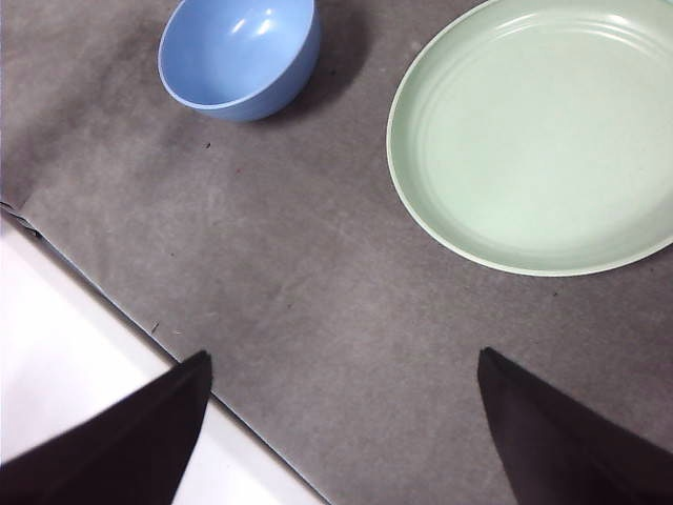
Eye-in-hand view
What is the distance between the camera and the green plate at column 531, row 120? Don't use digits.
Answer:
Thirty-one centimetres
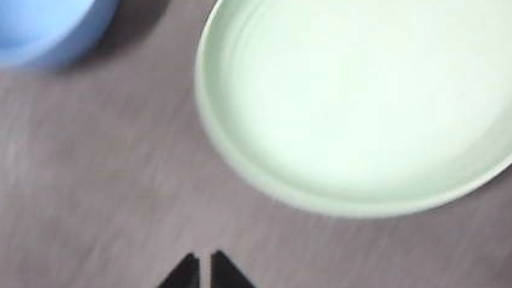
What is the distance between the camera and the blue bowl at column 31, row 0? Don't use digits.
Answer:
Forty-four centimetres
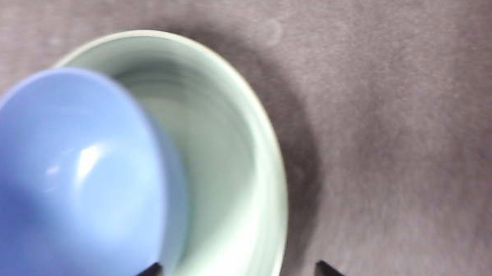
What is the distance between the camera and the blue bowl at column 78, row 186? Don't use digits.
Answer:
Twenty-four centimetres
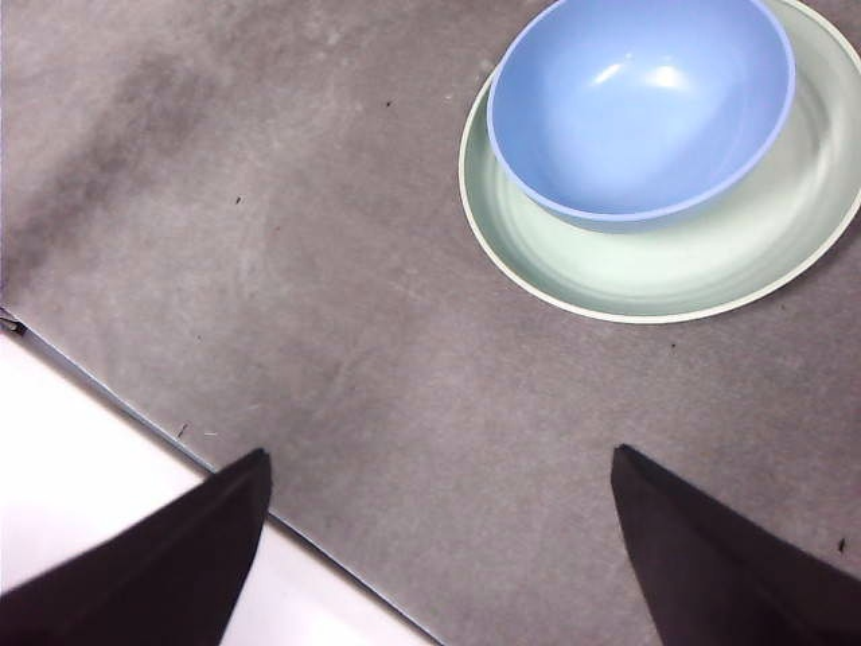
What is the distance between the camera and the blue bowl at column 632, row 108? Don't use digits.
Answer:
Thirty-five centimetres
